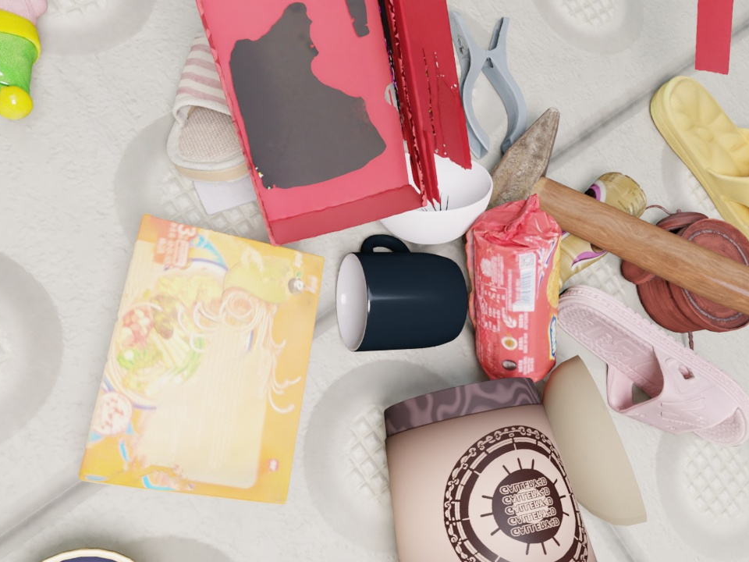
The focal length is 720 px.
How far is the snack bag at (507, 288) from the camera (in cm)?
64.2
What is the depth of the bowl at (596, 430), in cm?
63.7
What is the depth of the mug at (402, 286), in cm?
63.7
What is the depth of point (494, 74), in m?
0.74
